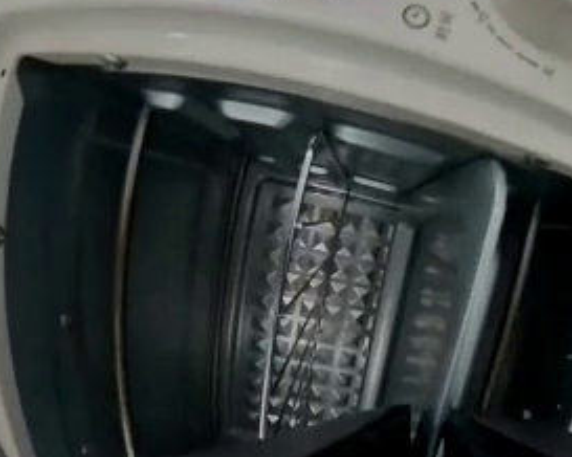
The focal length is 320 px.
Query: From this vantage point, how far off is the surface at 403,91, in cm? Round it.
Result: Maybe 7 centimeters.
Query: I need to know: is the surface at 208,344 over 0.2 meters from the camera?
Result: yes
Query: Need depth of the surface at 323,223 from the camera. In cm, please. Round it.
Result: That's 32 centimeters.
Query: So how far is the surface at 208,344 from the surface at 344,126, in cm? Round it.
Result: Somewhere around 29 centimeters.
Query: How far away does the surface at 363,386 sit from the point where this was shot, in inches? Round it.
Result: Depth: 12 inches.
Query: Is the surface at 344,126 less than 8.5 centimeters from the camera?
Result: no
